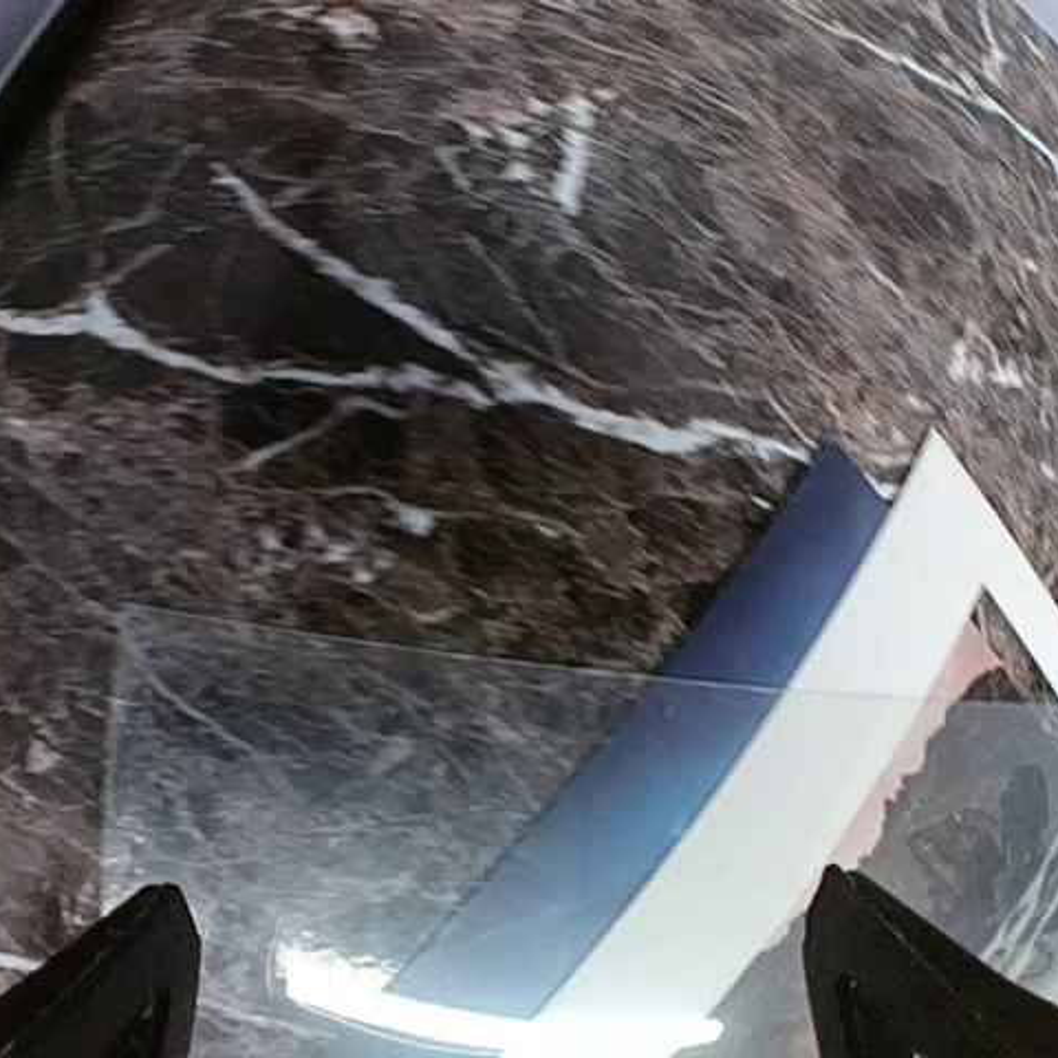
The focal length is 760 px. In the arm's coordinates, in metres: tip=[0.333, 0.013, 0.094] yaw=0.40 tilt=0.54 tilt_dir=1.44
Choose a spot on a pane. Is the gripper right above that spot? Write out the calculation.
Pane: pixel (419, 827)
Going straight down, the gripper lands at: (402, 779)
Gap right in the image ~ 0.003 m
Gap up in the image ~ -0.012 m
Image right, in the arm's axes = (cos(yaw), sin(yaw)) = (cos(0.40), sin(0.40)) = (0.921, 0.389)
Image up, in the arm's axes = (-sin(yaw), cos(yaw)) = (-0.389, 0.921)
Move = gap right * image right + gap up * image up = 0.003 * (0.921, 0.389) + (-0.012) * (-0.389, 0.921) = (0.007, -0.010) m
New position = tip + move = (0.333, 0.013) + (0.007, -0.010) = (0.340, 0.003) m
Distance to move = sqrt(0.007**2 + (-0.010)**2) = 0.012 m
Lined up (within 0.02 m)? 0.012 < 0.02, so yes
